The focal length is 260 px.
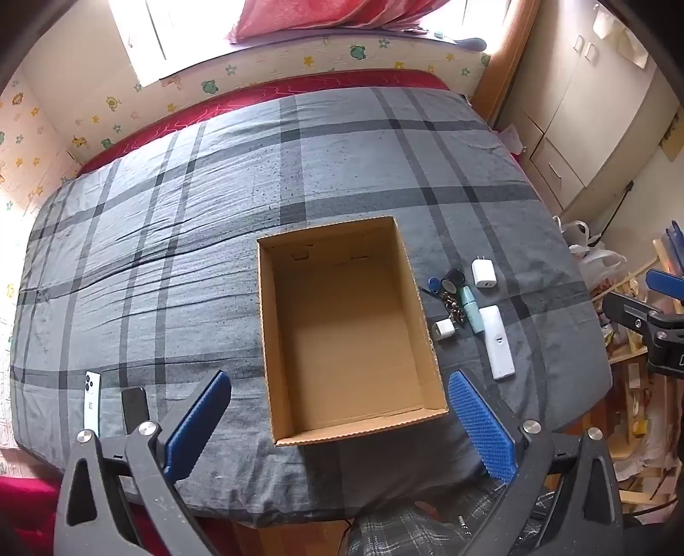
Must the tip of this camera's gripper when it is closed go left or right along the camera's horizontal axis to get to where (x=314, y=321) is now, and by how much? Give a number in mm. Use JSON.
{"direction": "left", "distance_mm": 38}

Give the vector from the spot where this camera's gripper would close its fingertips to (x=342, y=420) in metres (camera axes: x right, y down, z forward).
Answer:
(0.009, 0.161, 0.250)

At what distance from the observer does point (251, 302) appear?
0.47m

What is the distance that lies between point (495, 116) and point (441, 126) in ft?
2.93

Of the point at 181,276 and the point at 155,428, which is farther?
the point at 181,276

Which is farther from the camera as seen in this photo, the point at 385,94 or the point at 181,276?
the point at 385,94

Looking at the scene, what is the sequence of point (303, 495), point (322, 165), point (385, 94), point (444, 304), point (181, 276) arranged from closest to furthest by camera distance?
point (303, 495) < point (444, 304) < point (181, 276) < point (322, 165) < point (385, 94)

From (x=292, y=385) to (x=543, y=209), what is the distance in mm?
731

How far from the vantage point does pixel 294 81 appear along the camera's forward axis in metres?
0.85

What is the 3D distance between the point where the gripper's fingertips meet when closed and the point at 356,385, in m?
0.29

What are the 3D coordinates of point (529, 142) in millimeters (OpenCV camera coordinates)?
(1026, -818, 941)

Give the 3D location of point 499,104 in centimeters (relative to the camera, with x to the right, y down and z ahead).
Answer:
(87.0, -102.2, 92.3)

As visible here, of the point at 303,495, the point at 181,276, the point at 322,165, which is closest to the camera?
the point at 303,495

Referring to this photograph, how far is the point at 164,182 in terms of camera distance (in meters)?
0.61

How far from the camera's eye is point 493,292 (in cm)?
44.6

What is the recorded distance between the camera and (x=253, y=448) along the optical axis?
35.9 centimetres

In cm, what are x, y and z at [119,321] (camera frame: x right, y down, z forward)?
(-50.6, 6.1, 45.5)

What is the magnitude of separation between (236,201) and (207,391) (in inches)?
22.22

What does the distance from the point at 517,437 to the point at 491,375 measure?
396mm

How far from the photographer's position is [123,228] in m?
0.56

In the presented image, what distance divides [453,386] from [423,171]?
23.38 inches

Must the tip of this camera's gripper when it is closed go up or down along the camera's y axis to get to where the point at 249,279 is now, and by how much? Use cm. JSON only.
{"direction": "up", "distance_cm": 6.6}

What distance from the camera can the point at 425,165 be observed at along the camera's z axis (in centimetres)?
57.9

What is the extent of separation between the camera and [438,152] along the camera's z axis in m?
0.60

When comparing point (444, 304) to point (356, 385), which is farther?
point (444, 304)

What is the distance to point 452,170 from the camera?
573 mm

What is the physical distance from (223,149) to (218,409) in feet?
2.52
